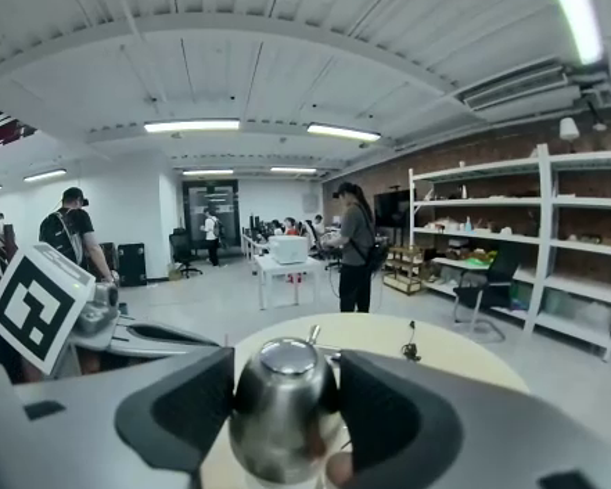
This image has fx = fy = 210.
> Which one is closer to the lens, point (355, 256) or point (214, 147), in this image?
point (355, 256)
> What distance separates point (193, 99) from the camera?
2.14 meters
> Point (316, 183): less than 11 meters from camera?
yes
> Check if point (315, 164) is closer to camera than point (166, 136).
no
> Estimate the camera's range to point (306, 166).
5.04 meters
